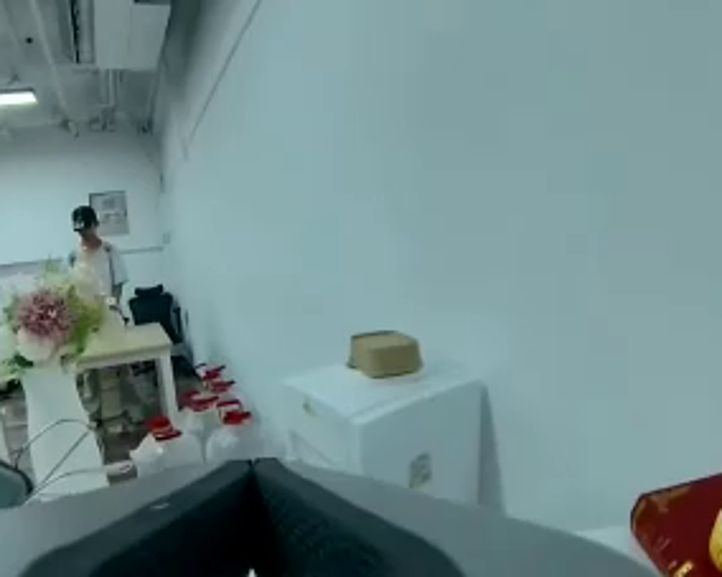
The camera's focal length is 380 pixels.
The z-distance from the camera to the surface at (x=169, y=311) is 3.49 metres.
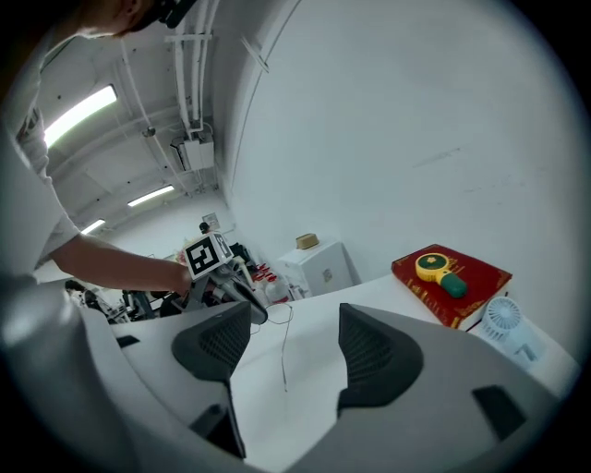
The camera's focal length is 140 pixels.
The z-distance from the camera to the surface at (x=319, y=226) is 0.89 metres.
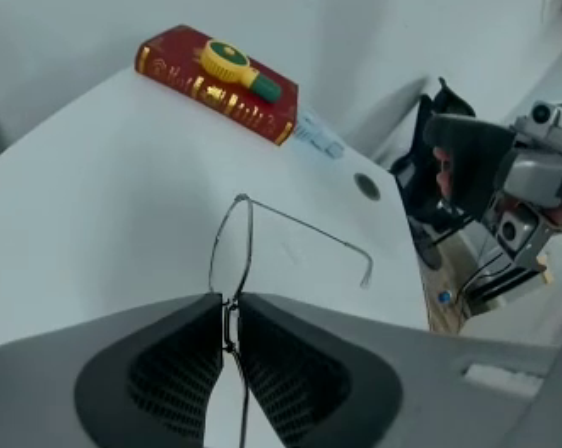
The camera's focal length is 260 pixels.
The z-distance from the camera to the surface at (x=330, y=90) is 0.90 metres.
